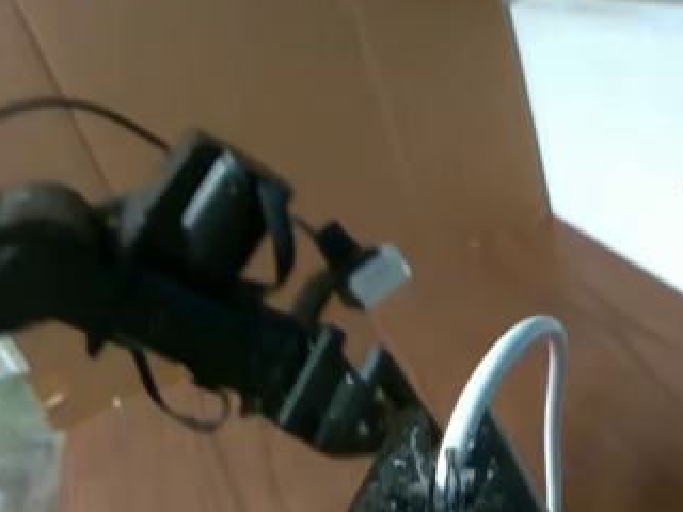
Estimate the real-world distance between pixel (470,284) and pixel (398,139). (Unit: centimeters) About 23.9 centimeters.
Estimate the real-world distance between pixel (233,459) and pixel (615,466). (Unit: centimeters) About 44.3 centimeters.
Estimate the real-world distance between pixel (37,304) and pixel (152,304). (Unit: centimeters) About 5.5 centimeters.
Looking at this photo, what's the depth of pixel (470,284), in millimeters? About 1017 millimeters.
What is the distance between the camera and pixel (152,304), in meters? About 0.386 meters.
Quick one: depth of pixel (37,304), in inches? About 14.1 inches.
